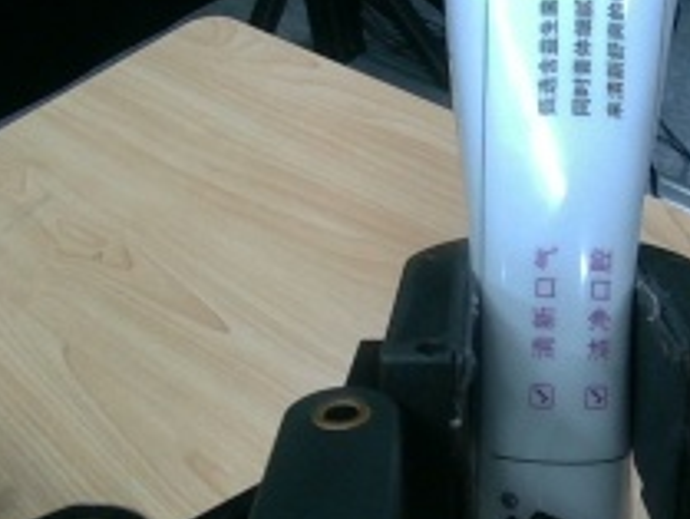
For this image, determine the depth of pixel 31,14. Answer in a sentence. Answer: I'd say 1229 mm.
Between the long white plastic toothpaste tube near 552,190 and pixel 288,226, what's the distance? Tell me briefly. Answer: roughly 321 mm
What depth does the camera see the long white plastic toothpaste tube near 552,190 at? Tell me briefly. Answer: Close to 82 mm.
Measure pixel 434,226 to pixel 31,14, straight line. Answer in a sentence. Answer: I'd say 1063 mm.
